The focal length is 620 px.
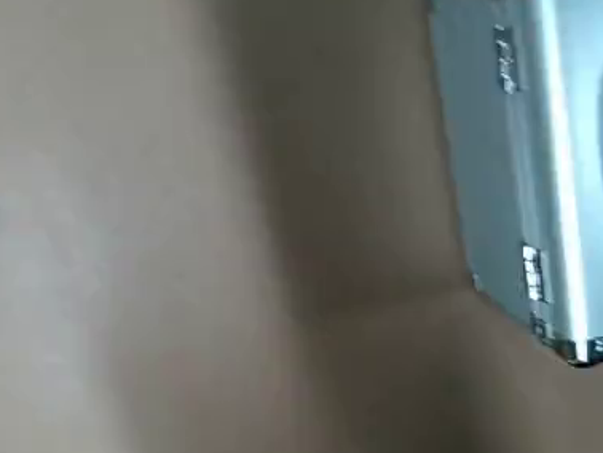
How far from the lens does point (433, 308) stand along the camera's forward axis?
54.1 centimetres

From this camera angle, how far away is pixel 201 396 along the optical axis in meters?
0.525

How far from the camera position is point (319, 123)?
0.487 m

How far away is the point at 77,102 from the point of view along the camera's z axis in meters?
0.451

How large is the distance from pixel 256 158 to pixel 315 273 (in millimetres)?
107

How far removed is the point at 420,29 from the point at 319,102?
0.090m

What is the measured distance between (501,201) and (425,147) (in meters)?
0.091

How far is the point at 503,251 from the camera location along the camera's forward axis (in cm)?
45.4

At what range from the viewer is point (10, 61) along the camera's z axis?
436 millimetres

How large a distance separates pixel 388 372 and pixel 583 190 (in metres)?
0.248

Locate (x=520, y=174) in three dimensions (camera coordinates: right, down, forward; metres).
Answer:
(0.133, -0.031, 0.397)

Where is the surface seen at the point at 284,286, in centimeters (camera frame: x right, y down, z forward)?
(-1.4, 5.0, 51.3)

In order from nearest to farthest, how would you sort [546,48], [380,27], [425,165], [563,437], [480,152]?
[546,48] → [480,152] → [380,27] → [425,165] → [563,437]

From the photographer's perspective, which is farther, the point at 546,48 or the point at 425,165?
the point at 425,165

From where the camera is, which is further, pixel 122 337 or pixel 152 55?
pixel 122 337

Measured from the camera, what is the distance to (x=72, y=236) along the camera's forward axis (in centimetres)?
47.3

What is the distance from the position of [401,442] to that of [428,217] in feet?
0.698

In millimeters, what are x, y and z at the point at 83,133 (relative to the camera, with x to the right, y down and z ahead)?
(-163, -70, 457)

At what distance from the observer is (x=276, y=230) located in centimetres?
50.1

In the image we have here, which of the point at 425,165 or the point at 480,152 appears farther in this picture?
the point at 425,165

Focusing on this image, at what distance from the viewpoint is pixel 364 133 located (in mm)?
494

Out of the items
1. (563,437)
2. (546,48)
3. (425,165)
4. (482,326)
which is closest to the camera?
(546,48)

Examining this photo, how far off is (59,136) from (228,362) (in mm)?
229
